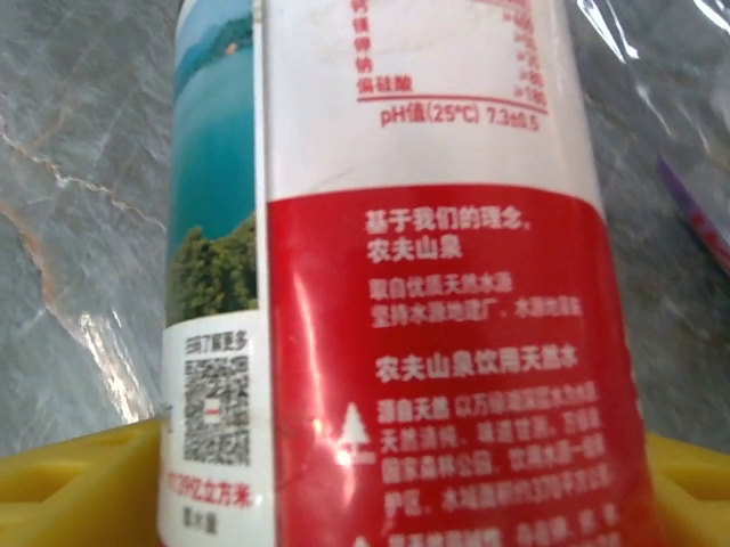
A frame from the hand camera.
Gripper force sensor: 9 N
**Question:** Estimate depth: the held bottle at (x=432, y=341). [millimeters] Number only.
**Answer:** 53

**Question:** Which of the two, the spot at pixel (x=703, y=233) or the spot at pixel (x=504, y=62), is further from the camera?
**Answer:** spot at pixel (x=703, y=233)

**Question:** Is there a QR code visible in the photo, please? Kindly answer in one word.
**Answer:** Yes

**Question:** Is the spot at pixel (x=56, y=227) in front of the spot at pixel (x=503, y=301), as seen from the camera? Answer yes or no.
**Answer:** No.

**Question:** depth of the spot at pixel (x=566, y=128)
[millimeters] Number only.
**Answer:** 66

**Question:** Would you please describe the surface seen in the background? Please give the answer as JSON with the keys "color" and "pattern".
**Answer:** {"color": "grey", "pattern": "marble-like, with pale and brownish veins"}

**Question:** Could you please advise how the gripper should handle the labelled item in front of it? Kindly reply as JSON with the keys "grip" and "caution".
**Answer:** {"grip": "hold it around its sides with gentle, even pressure", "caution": "avoid squeezing hard, as it could dent or slip"}

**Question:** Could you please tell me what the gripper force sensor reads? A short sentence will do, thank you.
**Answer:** The gripper force sensor reads 9 N.

